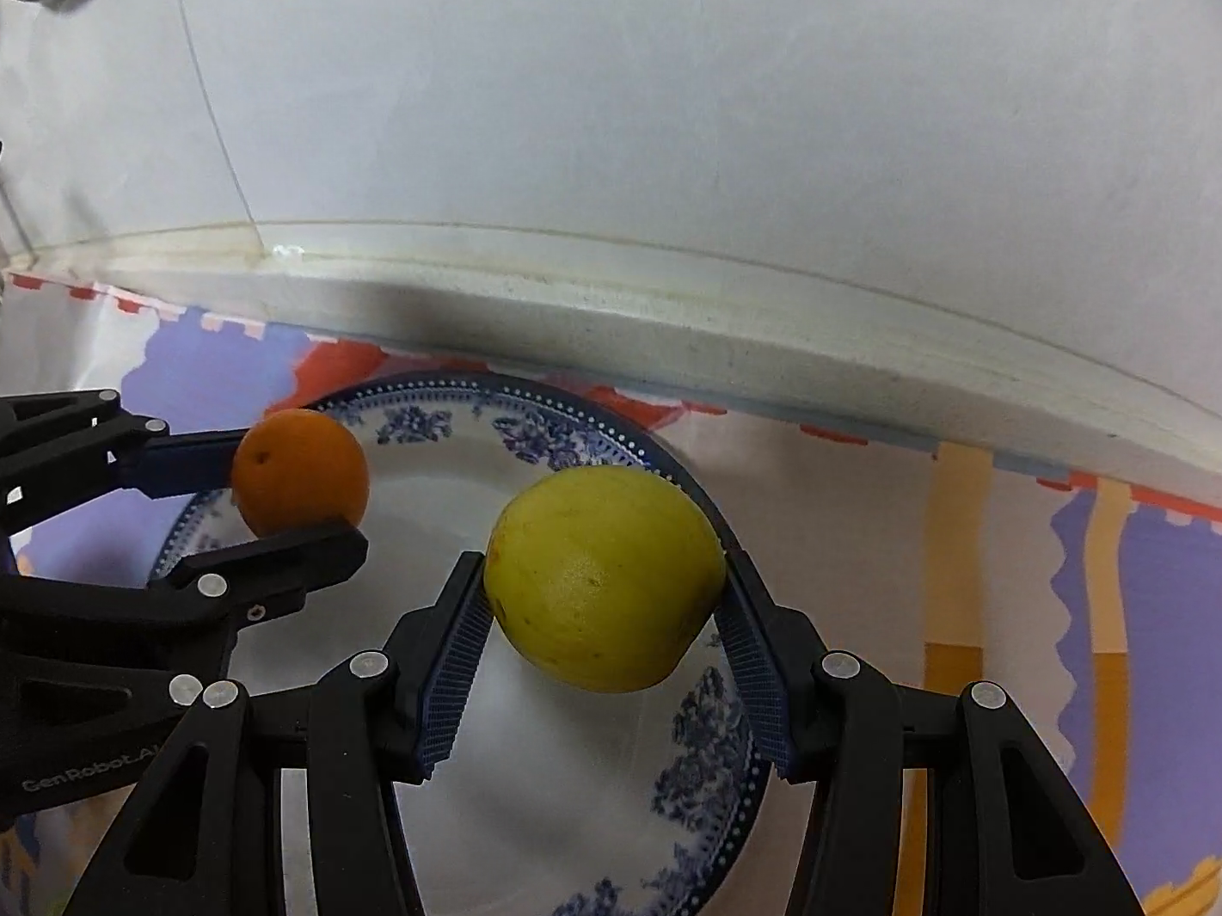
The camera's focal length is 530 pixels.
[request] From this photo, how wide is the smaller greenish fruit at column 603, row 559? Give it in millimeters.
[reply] Probably around 44 mm.
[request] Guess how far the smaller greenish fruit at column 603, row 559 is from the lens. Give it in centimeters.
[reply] I'd estimate 9.0 cm.
